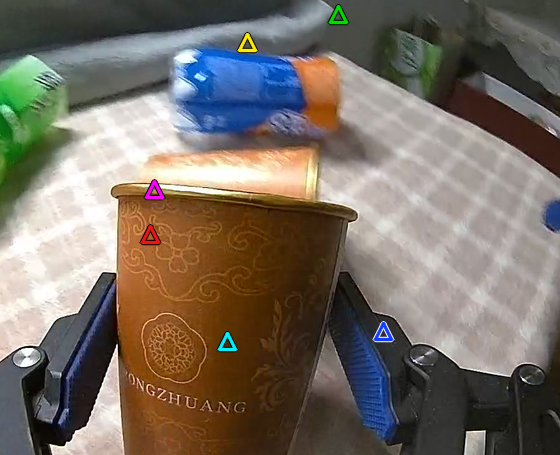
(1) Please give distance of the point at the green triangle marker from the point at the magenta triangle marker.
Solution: 59.1 cm
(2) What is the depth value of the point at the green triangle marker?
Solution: 55.7 cm
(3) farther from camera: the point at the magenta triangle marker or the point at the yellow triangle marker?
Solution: the point at the yellow triangle marker
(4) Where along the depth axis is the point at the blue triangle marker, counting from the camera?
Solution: 9.5 cm
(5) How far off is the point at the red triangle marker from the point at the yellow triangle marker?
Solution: 35.2 cm
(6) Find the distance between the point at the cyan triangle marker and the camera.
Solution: 8.3 cm
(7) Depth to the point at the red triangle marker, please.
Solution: 8.3 cm
